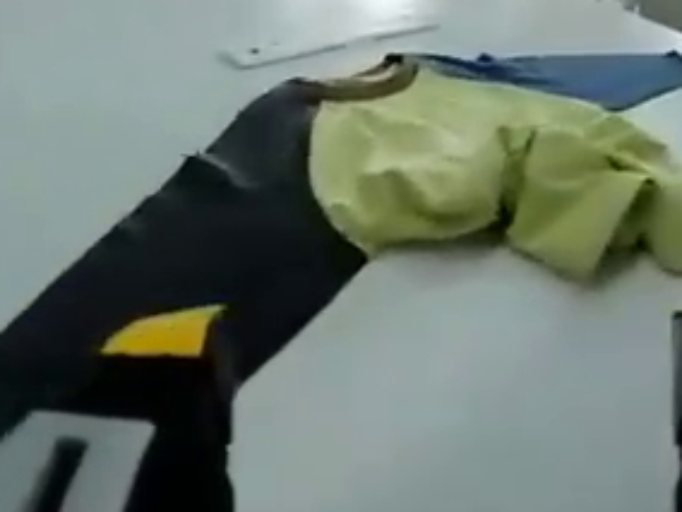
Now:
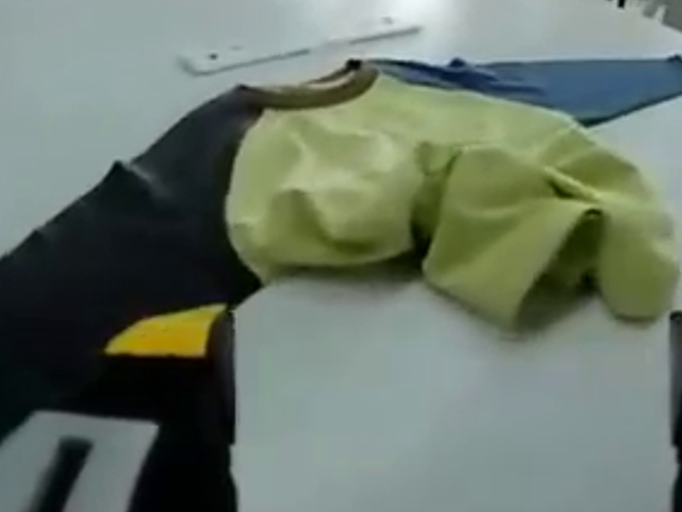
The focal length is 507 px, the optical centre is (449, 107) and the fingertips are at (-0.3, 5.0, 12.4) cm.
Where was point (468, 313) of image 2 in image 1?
[549, 272]
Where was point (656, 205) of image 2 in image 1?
out of view
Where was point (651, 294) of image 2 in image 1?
out of view
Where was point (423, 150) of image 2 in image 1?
[503, 132]
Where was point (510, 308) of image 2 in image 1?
[589, 265]
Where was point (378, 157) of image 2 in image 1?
[443, 143]
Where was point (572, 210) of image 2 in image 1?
[632, 180]
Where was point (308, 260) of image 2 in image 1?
[412, 234]
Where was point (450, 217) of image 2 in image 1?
[532, 189]
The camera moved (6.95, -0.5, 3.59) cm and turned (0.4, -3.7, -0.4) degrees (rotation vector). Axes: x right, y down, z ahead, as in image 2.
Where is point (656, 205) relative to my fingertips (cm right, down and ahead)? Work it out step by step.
Match in image 1: out of view, so can't triangulate
Estimated depth ~ 27.7 cm
Right of the camera ~ 12.3 cm
Down from the camera ~ 5.8 cm
From the fingertips = (right, down, depth) - fingertips = (12.3, 5.8, 27.7) - (-0.3, 5.0, 12.4) = (12.6, 0.8, 15.3) cm
Between the fingers? no
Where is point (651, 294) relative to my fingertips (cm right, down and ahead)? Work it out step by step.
Match in image 1: out of view, so can't triangulate
Estimated depth ~ 25.6 cm
Right of the camera ~ 11.5 cm
Down from the camera ~ 10.6 cm
From the fingertips = (right, down, depth) - fingertips = (11.5, 10.6, 25.6) - (-0.3, 5.0, 12.4) = (11.8, 5.6, 13.2) cm
Between the fingers? no
